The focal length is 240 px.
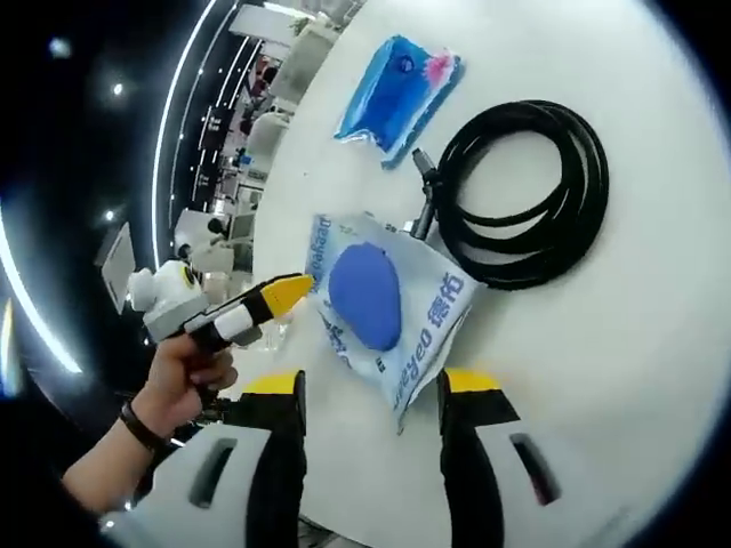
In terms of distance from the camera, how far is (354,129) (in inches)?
7.89

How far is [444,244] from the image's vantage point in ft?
0.481

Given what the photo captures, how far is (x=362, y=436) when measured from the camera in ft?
0.623

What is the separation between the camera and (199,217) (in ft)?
14.325

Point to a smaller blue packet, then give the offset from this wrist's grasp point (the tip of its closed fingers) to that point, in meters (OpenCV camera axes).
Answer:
(399, 91), offset (0.016, -0.222, 0.053)

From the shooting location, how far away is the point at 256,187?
336.7 centimetres

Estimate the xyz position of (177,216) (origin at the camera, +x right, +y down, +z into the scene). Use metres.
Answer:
(-4.461, -1.235, 4.188)

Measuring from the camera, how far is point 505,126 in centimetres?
10.7

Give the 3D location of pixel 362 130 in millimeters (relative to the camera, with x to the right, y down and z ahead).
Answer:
(-7, -130, 200)

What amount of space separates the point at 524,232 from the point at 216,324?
0.699 ft

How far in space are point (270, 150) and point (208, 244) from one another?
1685mm

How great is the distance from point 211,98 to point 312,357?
6.016m

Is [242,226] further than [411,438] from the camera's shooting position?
Yes

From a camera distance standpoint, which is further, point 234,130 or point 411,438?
point 234,130

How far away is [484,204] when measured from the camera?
0.127 m

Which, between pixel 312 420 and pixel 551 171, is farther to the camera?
pixel 312 420

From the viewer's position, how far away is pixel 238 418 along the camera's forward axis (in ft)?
0.206

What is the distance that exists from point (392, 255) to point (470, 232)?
63mm

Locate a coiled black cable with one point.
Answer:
[520,194]
